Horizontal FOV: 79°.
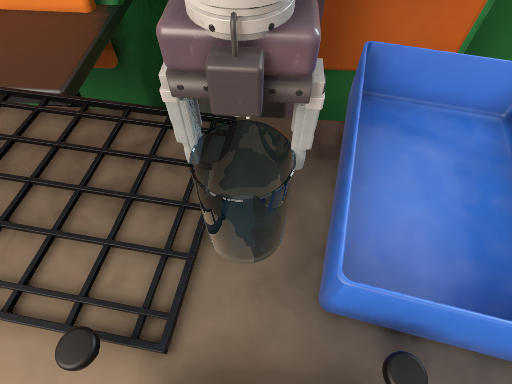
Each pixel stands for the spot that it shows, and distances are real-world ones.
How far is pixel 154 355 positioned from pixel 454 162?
434 mm

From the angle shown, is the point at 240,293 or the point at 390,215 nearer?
the point at 240,293

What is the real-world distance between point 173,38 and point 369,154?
0.33 metres

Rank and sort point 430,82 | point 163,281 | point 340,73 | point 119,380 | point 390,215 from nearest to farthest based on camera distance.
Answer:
point 119,380 < point 163,281 < point 390,215 < point 430,82 < point 340,73

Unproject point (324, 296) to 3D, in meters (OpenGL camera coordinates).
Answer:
(0.065, -0.099, -0.293)

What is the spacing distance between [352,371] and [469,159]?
12.73 inches

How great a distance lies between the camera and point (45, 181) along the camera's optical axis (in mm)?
395

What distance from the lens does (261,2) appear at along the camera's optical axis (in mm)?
152

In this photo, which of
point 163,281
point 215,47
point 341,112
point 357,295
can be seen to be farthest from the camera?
point 341,112

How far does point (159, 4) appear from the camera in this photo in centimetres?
124.0

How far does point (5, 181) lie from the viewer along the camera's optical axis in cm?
40.7

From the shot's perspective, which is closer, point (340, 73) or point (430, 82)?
point (430, 82)

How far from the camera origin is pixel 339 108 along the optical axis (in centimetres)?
124.1

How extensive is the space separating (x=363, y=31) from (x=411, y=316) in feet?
3.00

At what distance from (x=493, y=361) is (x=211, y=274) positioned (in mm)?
285

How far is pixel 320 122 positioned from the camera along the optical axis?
1.550 feet

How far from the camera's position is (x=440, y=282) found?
328mm

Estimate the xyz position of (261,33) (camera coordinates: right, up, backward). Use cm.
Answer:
(0.3, 8.8, -17.1)

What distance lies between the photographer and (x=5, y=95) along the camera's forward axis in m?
0.49

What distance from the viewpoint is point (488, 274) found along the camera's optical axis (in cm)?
33.3

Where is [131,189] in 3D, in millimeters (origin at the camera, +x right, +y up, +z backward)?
(-158, 3, -392)

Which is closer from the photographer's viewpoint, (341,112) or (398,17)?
(398,17)

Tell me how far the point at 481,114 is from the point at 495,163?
99mm
